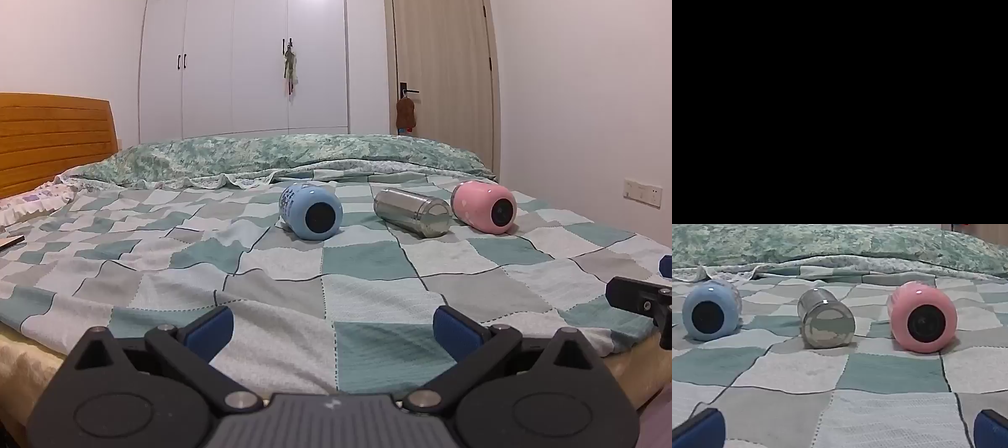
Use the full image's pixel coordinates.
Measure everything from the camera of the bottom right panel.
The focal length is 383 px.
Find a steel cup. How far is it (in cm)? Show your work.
Pixel: (825, 326)
Edge pixels: (800, 321), (852, 313)
Size in the image = √((852 - 800)² + (321 - 313)²) = 53 px
True size ≈ 6.0 cm
Distance = focal length · true size / size in the image = 383 · 6.0 / 53 = 43.4 cm
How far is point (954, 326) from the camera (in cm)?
42.7
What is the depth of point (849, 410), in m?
0.27
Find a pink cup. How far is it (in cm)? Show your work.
Pixel: (922, 322)
Edge pixels: (890, 317), (956, 317)
Size in the image = 956 - 890 = 66 px
True size ≈ 7.7 cm
Distance = focal length · true size / size in the image = 383 · 7.7 / 66 = 44.7 cm
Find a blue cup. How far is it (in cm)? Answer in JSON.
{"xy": [711, 317], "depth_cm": 47.1}
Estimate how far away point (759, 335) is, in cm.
48.4
